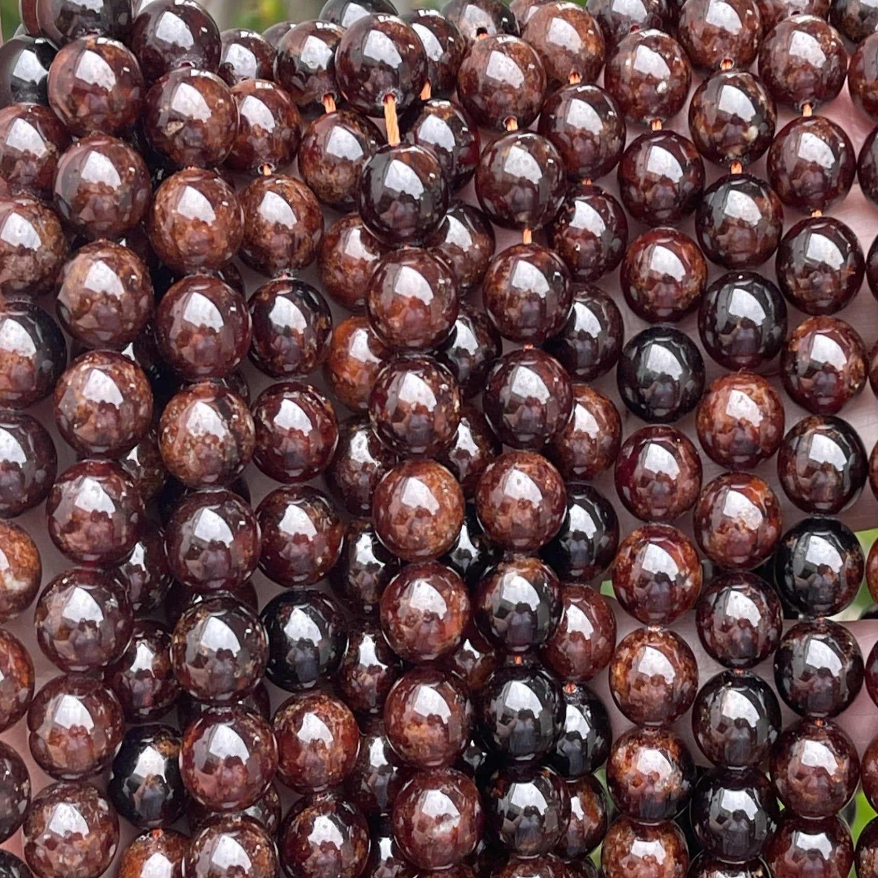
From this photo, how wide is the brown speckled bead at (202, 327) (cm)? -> 1.0 centimeters.
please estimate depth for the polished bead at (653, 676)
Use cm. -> 17.9 centimeters.
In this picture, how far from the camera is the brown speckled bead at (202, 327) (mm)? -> 174 millimeters.
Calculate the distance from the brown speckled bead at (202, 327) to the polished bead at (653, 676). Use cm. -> 5.6 centimeters.
